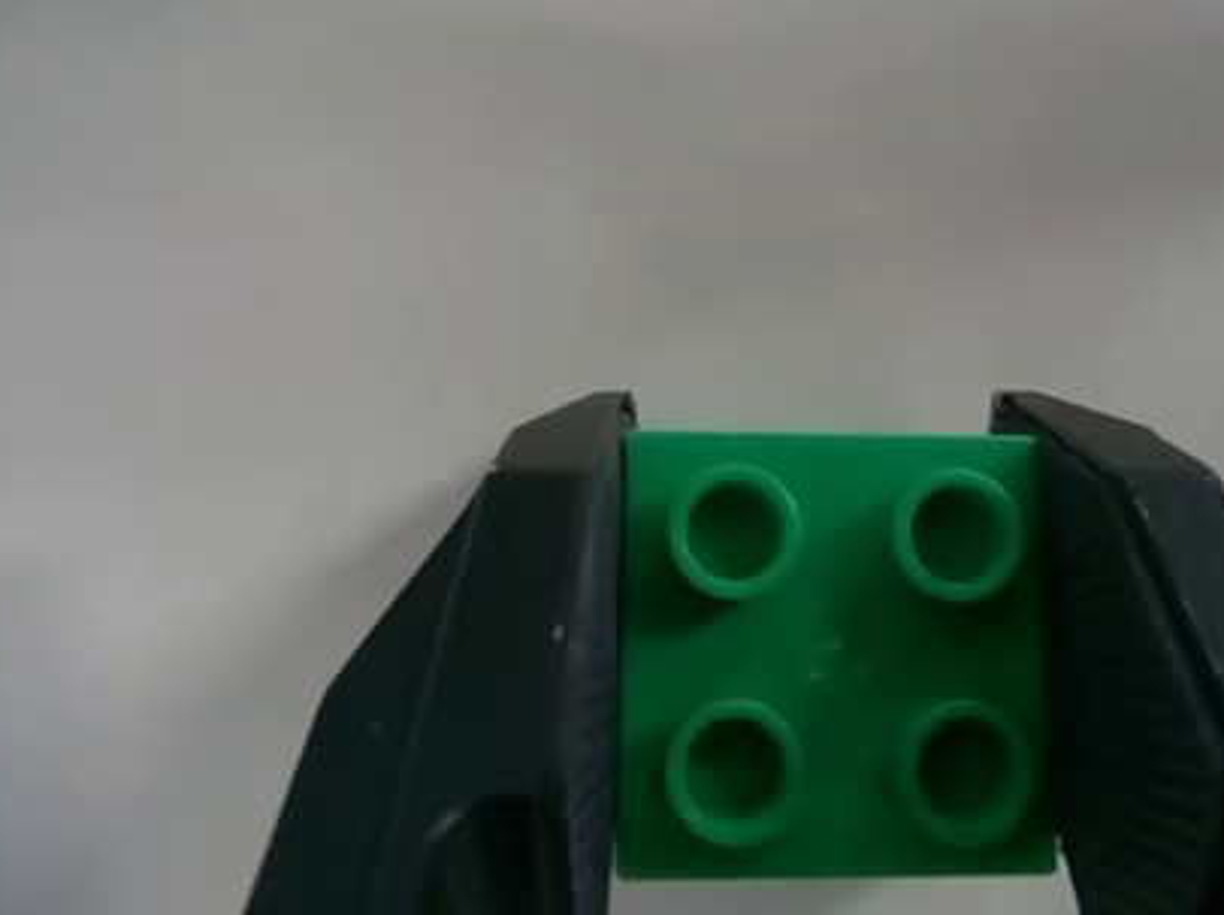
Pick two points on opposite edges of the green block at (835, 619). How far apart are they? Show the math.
Actual size: about 3.0 cm
Edges: (835, 436), (835, 877)
Size in the image = 877 - 436 = 441 px
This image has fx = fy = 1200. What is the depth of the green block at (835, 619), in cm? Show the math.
Depth = focal length * actual size / size in the image = 1200 * 3.0 / 441 = 8.2 cm
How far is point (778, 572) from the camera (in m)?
0.08
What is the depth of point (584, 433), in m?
0.09
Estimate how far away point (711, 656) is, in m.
0.08
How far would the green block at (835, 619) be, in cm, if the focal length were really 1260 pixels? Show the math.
Depth = focal length * actual size / size in the image = 1260 * 3.0 / 441 = 8.6 cm
